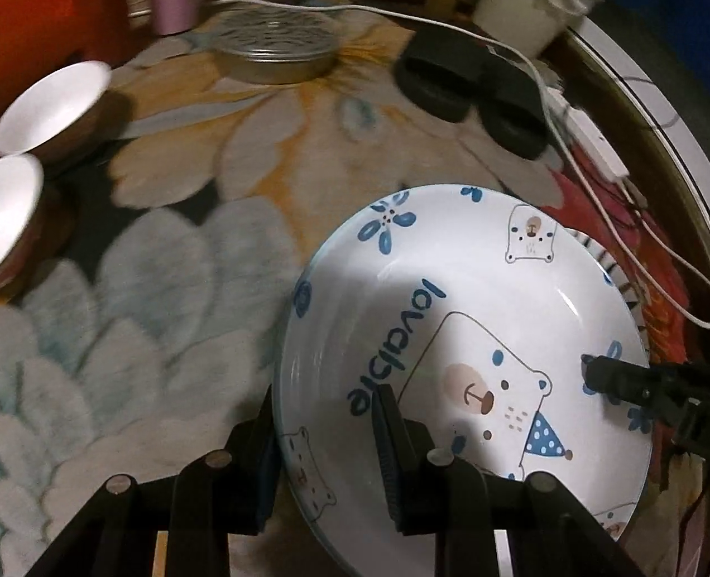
**does the surface at (456, 256) exceed 80 mm in distance from the camera**
yes

**Distance of the round metal tin at pixel (276, 48) from the lens?**
252 mm

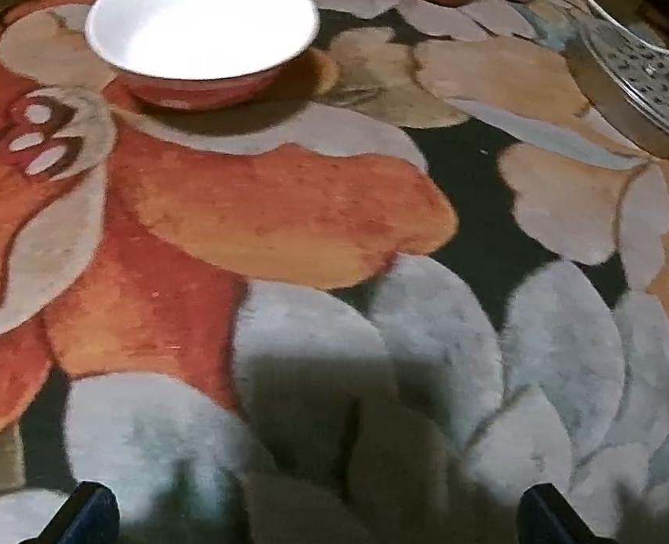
**does the bowl at pixel (202, 30) exceed 100 mm in distance from the camera**
yes

**Distance of the surface at (308, 226) from the lens?**
220 mm

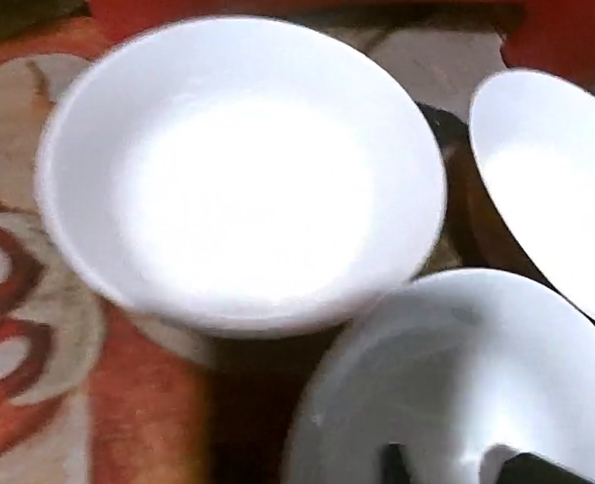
**does the surface at (584, 196) exceed 400 mm in distance from the camera**
no

**Distance of the surface at (593, 461) from the lens?**
107 mm

